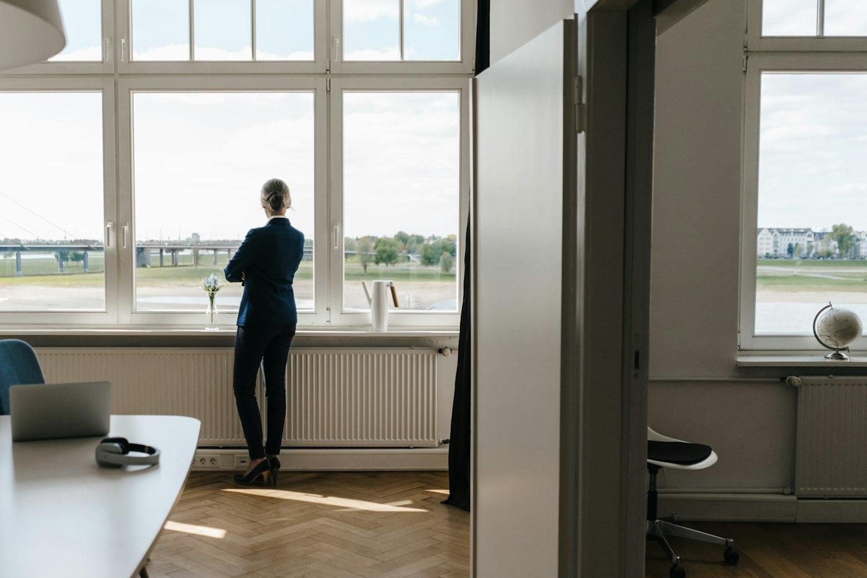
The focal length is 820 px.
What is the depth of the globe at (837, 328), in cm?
416.8
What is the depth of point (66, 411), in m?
2.641
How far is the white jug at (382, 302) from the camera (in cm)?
494.9
